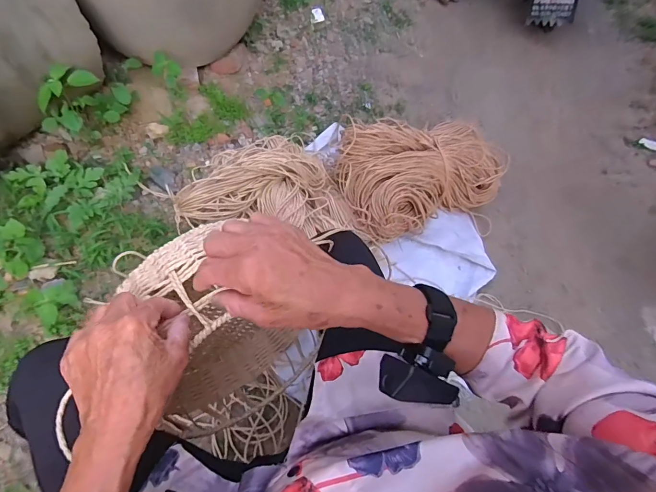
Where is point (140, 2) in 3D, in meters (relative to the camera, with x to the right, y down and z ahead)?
(-0.568, -0.738, 1.130)

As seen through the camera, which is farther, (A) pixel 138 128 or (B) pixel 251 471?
(A) pixel 138 128

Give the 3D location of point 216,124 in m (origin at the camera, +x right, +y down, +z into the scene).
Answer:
(-0.409, -0.446, 1.372)

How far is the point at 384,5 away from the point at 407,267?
1.787 m

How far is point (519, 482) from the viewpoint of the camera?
25.3cm

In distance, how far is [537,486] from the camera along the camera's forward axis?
0.810ft

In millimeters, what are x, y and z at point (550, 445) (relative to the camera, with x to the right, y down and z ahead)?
(156, 140, 261)

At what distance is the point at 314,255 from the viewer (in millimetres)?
299

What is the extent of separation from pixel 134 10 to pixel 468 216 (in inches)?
49.24

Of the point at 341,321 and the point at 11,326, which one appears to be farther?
the point at 11,326

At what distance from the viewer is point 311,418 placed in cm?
43.6

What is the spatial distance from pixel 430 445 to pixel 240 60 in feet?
5.414

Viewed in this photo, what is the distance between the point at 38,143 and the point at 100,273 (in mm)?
573

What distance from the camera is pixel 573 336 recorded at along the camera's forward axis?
327mm

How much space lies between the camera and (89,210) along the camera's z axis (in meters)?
1.029

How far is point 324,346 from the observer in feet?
1.746

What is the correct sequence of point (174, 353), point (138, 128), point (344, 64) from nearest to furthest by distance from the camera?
1. point (174, 353)
2. point (138, 128)
3. point (344, 64)

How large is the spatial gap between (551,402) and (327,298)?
19.7 centimetres

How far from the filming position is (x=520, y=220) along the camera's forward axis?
4.365ft

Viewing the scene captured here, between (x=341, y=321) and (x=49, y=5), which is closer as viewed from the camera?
(x=341, y=321)

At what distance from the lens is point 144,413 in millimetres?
275

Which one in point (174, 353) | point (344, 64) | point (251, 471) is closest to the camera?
point (174, 353)

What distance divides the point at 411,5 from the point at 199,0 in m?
1.590
